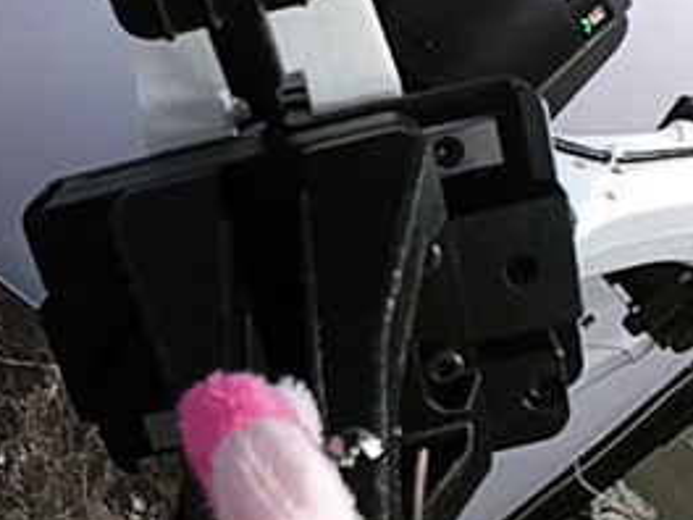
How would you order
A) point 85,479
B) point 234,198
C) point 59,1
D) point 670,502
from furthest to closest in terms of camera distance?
point 670,502 → point 59,1 → point 85,479 → point 234,198

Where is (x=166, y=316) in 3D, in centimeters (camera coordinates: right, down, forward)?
(-2.5, 0.8, 12.6)

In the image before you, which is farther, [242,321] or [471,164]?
[471,164]

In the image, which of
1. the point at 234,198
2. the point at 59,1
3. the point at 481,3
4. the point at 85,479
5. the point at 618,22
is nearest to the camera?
the point at 234,198

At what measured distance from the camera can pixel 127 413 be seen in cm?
17.5

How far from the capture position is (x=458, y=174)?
16.7 centimetres

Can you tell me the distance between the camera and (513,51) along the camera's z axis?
22.5 cm

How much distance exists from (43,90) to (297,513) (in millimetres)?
671

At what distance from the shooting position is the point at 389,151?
14.3 cm

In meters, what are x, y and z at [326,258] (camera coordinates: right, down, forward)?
(-0.003, 0.000, 0.127)

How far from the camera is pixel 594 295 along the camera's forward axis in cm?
49.5

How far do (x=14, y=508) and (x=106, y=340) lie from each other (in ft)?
1.387

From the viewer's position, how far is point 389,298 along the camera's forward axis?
0.122m

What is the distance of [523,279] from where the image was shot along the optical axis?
0.169 meters

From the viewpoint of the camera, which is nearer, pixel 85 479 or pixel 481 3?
pixel 481 3

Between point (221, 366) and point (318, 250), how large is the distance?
0.074 ft

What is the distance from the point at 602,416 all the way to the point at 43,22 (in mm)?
590

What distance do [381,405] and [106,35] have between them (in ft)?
2.007

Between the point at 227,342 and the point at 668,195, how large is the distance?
1.033ft

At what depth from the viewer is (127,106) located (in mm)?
683

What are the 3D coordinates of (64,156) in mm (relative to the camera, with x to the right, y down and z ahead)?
(-228, -83, 701)

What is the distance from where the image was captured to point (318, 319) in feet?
0.389

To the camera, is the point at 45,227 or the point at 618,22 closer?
the point at 45,227
